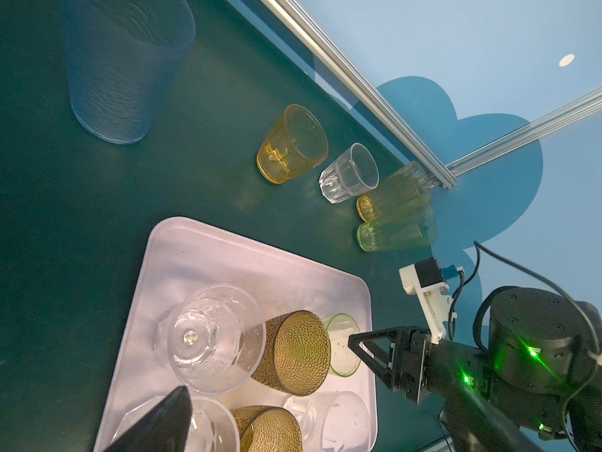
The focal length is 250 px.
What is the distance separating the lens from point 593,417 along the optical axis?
14.9cm

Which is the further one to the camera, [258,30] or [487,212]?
[487,212]

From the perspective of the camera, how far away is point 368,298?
18.81 inches

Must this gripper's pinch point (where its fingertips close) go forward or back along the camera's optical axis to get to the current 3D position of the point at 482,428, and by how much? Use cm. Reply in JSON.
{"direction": "back", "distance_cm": 2.5}

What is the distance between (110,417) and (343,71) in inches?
24.23

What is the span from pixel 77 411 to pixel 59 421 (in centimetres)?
1.1

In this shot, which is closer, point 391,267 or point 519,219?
point 391,267

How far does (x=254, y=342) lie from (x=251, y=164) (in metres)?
0.249

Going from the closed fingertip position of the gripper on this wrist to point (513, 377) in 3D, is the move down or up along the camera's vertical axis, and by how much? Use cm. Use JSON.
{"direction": "down", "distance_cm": 5.3}

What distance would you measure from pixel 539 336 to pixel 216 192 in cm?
35.6

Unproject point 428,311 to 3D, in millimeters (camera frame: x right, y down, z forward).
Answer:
(144, 90, 267)

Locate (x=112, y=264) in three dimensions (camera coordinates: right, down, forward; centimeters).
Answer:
(-17.8, 3.5, 25.2)

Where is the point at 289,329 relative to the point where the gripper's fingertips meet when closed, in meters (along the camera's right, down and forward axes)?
(-0.016, 0.035, 0.150)

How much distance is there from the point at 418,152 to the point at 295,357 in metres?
0.680

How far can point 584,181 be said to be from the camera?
0.602 m

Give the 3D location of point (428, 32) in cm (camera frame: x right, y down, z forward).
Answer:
(26.2, -36.2, 53.1)

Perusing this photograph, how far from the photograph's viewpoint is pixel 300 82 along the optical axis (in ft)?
1.790

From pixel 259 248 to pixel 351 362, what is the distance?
18.7 cm

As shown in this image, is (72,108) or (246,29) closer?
(72,108)

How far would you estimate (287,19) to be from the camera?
18.37 inches

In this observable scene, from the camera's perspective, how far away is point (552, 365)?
16.2cm

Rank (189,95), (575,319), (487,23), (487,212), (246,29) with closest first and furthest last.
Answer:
(575,319) < (189,95) < (246,29) < (487,23) < (487,212)

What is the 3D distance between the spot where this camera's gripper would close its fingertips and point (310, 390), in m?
0.172

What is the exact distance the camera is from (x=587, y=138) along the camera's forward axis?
621mm

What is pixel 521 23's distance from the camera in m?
0.513

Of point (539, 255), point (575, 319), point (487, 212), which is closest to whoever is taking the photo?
point (575, 319)

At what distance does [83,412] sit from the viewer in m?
0.207
